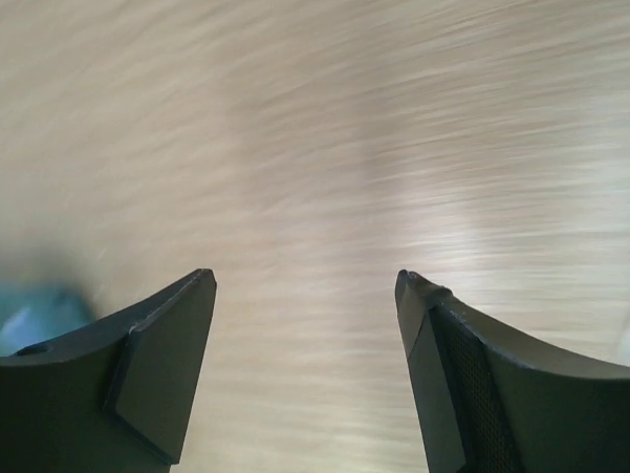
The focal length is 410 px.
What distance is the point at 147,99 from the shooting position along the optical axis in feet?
1.232

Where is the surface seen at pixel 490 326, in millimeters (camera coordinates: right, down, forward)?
(40, 21, 95)

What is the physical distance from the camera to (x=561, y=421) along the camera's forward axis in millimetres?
55

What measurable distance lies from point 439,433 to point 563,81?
0.242 metres

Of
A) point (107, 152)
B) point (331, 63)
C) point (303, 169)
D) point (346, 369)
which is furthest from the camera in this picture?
point (107, 152)

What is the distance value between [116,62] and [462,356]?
0.407 m

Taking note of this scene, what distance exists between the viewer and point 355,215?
33.1cm

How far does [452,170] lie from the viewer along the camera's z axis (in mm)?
293

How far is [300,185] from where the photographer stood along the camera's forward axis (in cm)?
34.2

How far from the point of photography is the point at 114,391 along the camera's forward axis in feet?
0.251

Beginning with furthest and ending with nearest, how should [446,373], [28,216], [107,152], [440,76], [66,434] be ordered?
[28,216]
[107,152]
[440,76]
[446,373]
[66,434]

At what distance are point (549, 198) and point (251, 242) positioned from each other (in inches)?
9.53

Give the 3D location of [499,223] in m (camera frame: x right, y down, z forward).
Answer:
(0.131, -0.009, 0.292)

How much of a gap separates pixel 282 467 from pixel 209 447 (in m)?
0.098

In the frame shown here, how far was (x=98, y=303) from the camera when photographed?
1.604ft

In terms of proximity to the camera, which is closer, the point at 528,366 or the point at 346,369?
the point at 528,366

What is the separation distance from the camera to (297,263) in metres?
0.366

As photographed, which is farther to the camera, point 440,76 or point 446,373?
point 440,76

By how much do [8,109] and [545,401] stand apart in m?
0.568

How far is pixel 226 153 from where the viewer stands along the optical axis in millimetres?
361

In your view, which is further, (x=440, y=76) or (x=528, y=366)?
(x=440, y=76)

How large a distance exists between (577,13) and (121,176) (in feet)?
1.317

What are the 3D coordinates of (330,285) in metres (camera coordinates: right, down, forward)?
(0.014, 0.043, 0.359)
